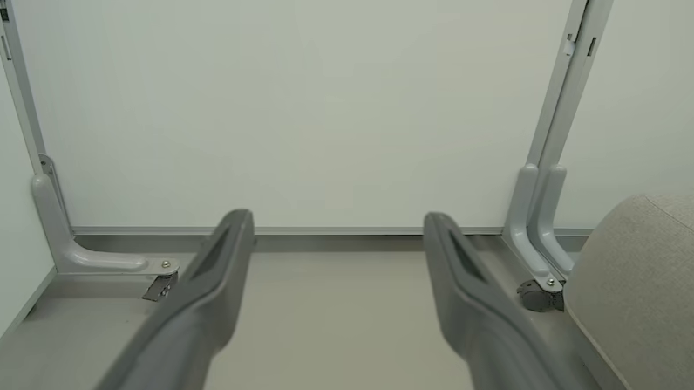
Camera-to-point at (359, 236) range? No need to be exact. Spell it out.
One hundred three centimetres
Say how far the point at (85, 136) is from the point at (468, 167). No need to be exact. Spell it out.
Seventy-four centimetres
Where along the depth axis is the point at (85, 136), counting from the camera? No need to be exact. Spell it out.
Seventy-five centimetres
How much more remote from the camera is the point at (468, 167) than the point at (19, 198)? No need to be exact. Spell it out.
Twenty-eight centimetres
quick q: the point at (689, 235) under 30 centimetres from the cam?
No
